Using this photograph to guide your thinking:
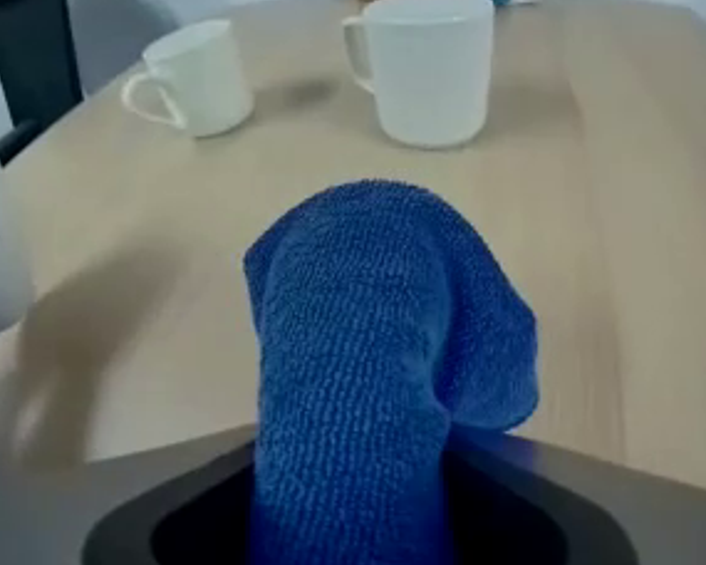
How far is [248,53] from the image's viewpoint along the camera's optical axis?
0.468 m

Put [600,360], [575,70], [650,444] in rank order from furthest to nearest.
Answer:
[575,70] → [600,360] → [650,444]

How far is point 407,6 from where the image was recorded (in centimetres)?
23.2

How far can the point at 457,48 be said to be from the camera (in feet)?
0.661

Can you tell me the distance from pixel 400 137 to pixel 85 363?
10.49 inches

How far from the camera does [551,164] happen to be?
0.777ft

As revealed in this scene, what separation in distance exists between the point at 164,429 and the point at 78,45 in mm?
1402

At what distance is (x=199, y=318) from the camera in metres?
0.210

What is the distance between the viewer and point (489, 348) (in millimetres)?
106

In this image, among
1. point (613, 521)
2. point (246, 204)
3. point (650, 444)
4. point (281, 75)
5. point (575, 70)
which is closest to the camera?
point (613, 521)

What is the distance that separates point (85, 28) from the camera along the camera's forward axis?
875mm

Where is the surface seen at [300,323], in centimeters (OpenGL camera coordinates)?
(-1.2, -1.0, -8.7)

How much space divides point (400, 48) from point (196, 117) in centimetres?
20.4

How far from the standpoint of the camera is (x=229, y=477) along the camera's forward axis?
0.238ft

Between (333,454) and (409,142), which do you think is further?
(409,142)

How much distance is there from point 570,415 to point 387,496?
0.117m

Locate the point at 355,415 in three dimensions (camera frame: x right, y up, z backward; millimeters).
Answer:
(0, -28, -76)

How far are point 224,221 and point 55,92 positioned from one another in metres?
0.905

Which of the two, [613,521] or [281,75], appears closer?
[613,521]

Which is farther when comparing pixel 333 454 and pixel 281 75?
pixel 281 75

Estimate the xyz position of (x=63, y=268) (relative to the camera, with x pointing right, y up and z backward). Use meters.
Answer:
(-0.233, 0.006, -0.260)

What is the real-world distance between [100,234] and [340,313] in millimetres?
284

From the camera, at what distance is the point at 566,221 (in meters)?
0.206
